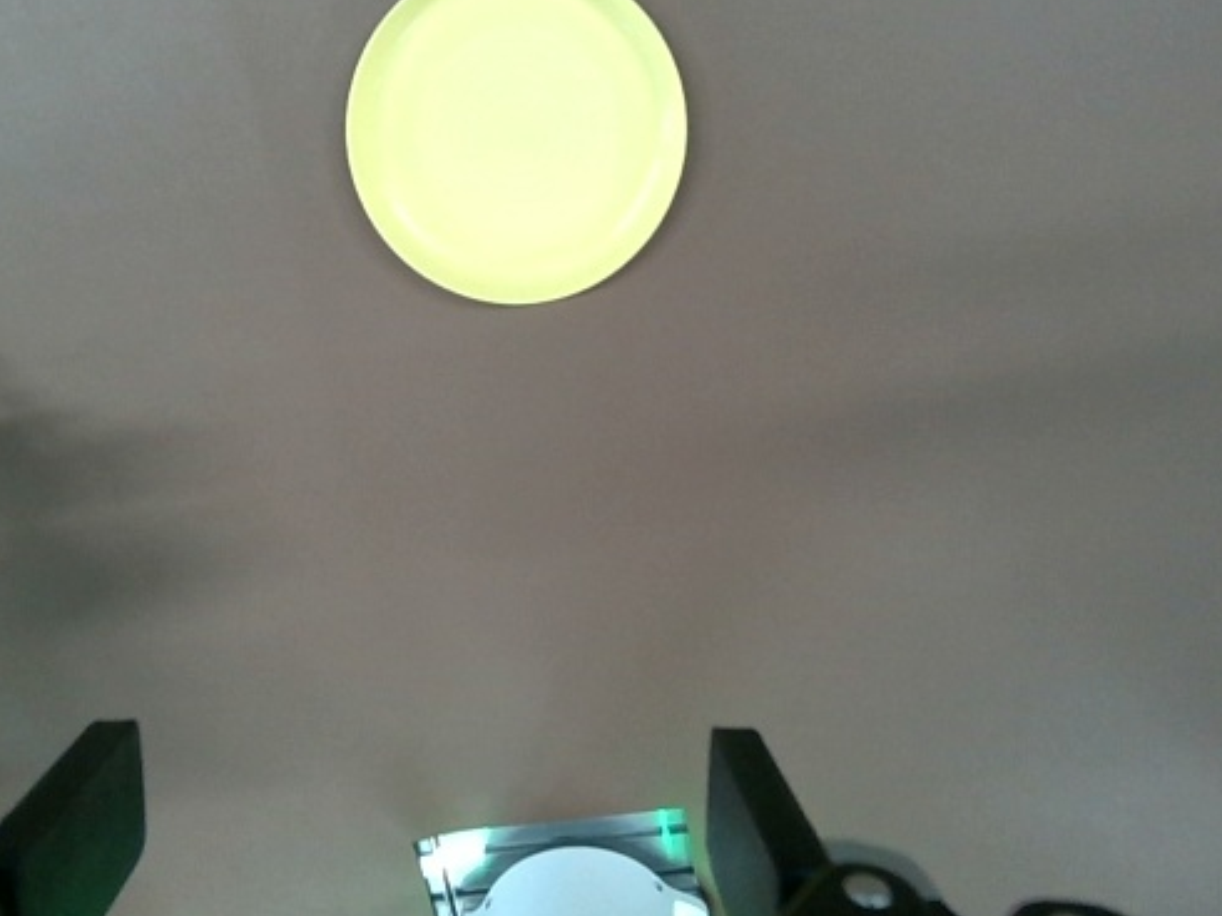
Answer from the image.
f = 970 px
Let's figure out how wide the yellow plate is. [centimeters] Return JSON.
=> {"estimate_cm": 18.6}
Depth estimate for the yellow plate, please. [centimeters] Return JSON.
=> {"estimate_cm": 53.4}
